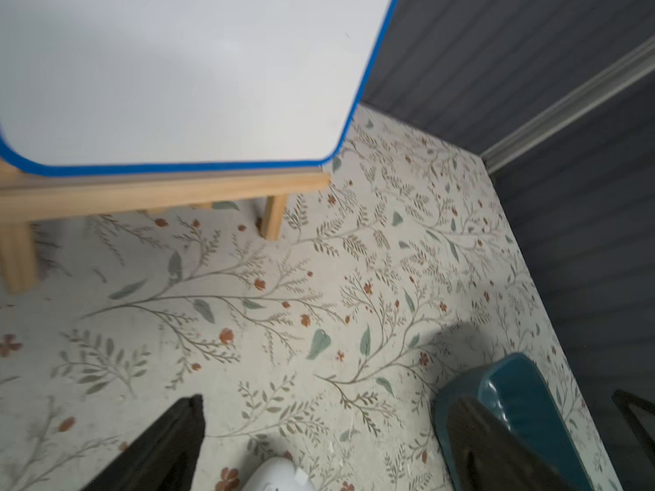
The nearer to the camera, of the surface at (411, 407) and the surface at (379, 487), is the surface at (379, 487).
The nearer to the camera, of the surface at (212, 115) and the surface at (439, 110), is the surface at (212, 115).
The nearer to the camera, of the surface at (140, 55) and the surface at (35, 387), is the surface at (140, 55).
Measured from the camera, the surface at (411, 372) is 13.3 in away.
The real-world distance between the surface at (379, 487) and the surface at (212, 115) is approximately 12.3 in.
